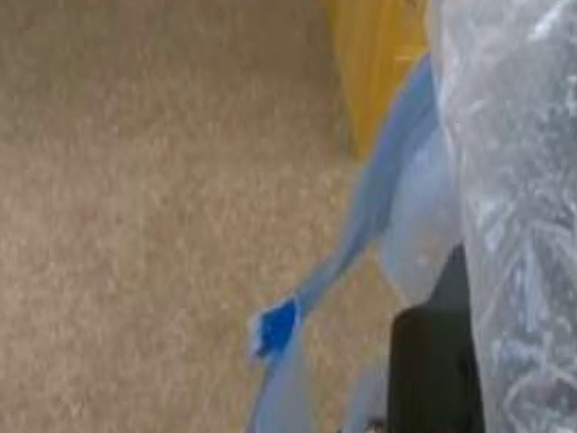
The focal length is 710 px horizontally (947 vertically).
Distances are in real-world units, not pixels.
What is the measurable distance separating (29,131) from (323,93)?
268mm

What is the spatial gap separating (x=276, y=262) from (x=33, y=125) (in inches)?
9.24

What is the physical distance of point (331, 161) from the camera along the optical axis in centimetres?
68.7

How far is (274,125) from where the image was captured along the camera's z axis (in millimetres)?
707

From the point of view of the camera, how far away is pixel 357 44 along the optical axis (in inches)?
27.20

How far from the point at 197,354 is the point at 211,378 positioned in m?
0.020

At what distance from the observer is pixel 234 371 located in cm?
53.9

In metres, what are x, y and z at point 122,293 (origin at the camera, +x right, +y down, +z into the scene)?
(-0.121, 0.044, 0.575)

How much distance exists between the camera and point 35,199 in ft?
2.053

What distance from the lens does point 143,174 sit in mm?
653

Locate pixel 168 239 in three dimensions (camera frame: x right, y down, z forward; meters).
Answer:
(-0.092, 0.015, 0.611)

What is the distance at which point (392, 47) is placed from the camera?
63.3 cm

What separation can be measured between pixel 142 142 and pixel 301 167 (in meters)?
0.140

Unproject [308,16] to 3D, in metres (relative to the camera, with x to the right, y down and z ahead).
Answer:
(0.029, -0.167, 0.822)

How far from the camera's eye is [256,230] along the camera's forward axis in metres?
0.624

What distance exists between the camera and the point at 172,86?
0.727 m

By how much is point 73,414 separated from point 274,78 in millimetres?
342
